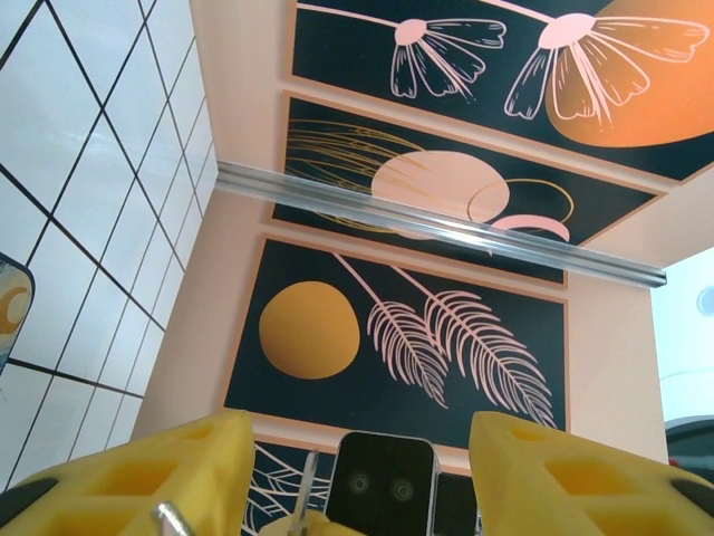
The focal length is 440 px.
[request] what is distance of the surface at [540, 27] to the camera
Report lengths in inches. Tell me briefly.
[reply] The surface at [540, 27] is at a depth of 19.1 inches.
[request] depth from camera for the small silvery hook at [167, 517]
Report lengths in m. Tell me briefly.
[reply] The small silvery hook at [167, 517] lies at roughly 0.056 metres from the camera.
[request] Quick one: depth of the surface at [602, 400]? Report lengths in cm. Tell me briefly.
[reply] Along the camera's viewing axis, the surface at [602, 400] is 84.1 centimetres out.
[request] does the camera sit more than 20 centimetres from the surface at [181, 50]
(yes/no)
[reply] Yes
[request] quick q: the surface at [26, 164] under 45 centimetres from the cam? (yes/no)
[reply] Yes
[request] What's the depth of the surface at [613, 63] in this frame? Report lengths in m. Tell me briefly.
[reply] Looking through the camera, the surface at [613, 63] is about 0.510 metres away.
